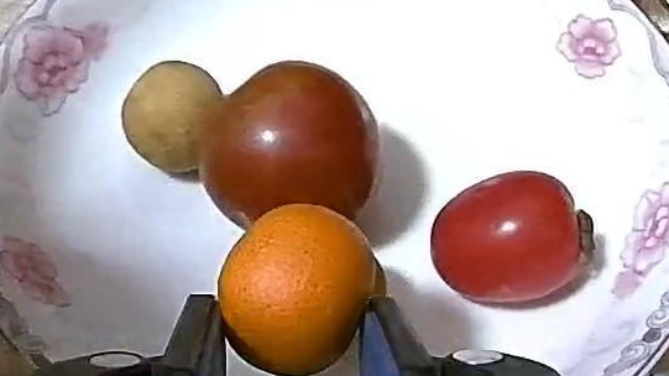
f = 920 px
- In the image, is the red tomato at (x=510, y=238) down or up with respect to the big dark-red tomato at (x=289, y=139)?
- Down.
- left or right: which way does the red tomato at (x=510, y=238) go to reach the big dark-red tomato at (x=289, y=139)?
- Left.
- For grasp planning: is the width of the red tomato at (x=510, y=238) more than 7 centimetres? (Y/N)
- N.
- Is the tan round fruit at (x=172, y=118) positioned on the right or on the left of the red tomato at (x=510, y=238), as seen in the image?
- Left.
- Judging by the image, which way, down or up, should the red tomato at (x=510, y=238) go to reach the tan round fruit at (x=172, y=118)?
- Up.
